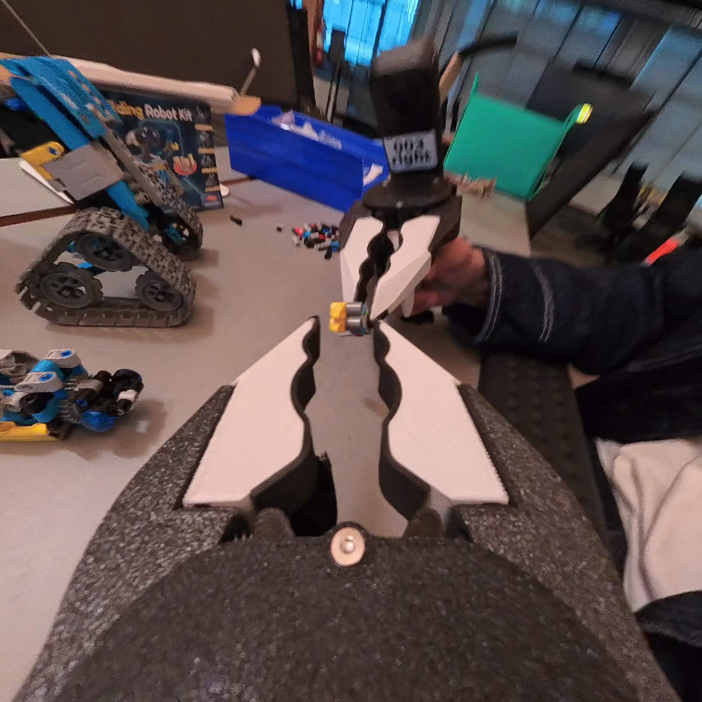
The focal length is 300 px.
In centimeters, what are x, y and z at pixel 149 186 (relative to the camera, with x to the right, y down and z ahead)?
(-16.6, -13.6, 24.9)

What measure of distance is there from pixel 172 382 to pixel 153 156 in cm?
31.0

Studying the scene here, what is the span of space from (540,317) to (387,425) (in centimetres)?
29.3

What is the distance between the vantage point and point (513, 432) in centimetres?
7.8

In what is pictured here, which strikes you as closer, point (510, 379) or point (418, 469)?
point (418, 469)

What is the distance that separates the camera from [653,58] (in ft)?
14.19

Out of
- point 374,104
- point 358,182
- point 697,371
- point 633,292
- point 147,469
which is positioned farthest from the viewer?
point 358,182

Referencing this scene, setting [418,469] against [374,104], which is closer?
[418,469]

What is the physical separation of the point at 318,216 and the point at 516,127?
1.10 meters

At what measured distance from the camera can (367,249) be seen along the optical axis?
21.1 centimetres

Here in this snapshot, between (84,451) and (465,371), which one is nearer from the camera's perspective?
(84,451)

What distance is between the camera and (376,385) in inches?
10.87

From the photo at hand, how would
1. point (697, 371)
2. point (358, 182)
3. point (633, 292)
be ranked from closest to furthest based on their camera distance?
point (697, 371)
point (633, 292)
point (358, 182)

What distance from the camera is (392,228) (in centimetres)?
24.9

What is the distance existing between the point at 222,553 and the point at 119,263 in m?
0.26

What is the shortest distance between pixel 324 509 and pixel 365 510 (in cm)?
2.7

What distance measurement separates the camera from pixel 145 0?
1.060 feet

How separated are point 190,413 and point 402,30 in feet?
23.67

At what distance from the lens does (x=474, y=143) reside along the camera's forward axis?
48.22 inches

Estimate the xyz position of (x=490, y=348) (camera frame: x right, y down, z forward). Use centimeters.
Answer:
(16.1, -0.3, 34.3)

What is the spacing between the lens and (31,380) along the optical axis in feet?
0.50

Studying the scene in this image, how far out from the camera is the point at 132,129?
0.34 meters

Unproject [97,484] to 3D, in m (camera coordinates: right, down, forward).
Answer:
(-0.141, 0.074, 0.167)
